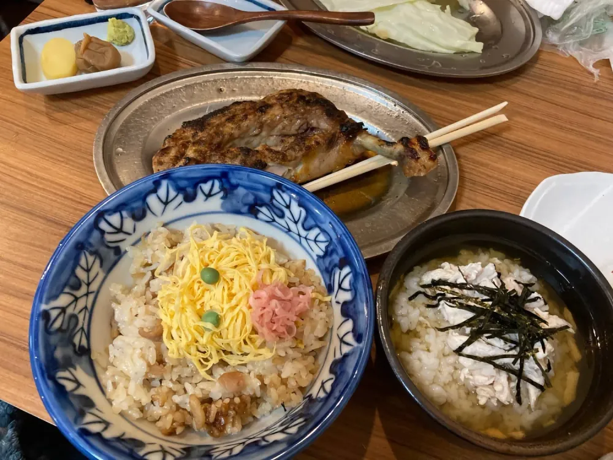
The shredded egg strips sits 29.0 cm from the camera.
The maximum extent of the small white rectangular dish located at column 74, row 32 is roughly 10.8 cm.
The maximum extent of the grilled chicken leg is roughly 18.1 cm.
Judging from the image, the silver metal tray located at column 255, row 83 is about 25.7 cm long.
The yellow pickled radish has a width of 2.7 cm.
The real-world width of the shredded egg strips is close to 7.0 cm.
